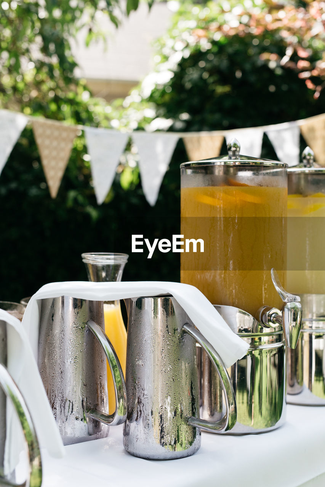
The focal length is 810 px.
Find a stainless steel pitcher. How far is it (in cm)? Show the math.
Location: (167, 381)
Endpoints: (157, 296), (175, 457)
Size in the image = sqrt((175 - 157)**2 + (457 - 296)**2) = 162 px
Real size ~ 24.3 cm
Depth = focal length * real size / size in the image = 810 * 24.3 / 162 = 121.5 cm
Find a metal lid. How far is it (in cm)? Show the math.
Location: (234, 158)
Endpoints: (180, 164), (287, 164)
Size in the image = 287 - 180 = 107 px
Real size ~ 17.8 cm
Depth = focal length * real size / size in the image = 810 * 17.8 / 107 = 134.7 cm
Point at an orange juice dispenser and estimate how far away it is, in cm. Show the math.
Location: (241, 276)
Endpoints: (229, 144), (261, 431)
Size in the image = sqrt((261 - 229)**2 + (431 - 144)**2) = 289 px
Real size ~ 48.4 cm
Depth = focal length * real size / size in the image = 810 * 48.4 / 289 = 135.7 cm
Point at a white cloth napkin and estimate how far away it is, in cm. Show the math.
Location: (145, 288)
Endpoints: (36, 292), (247, 345)
Size in the image = sqrt((247 - 36)**2 + (345 - 292)**2) = 218 px
Real size ~ 33.0 cm
Depth = focal length * real size / size in the image = 810 * 33.0 / 218 = 122.6 cm
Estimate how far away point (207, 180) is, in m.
1.36
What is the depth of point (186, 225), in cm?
141.7
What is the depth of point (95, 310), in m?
1.26
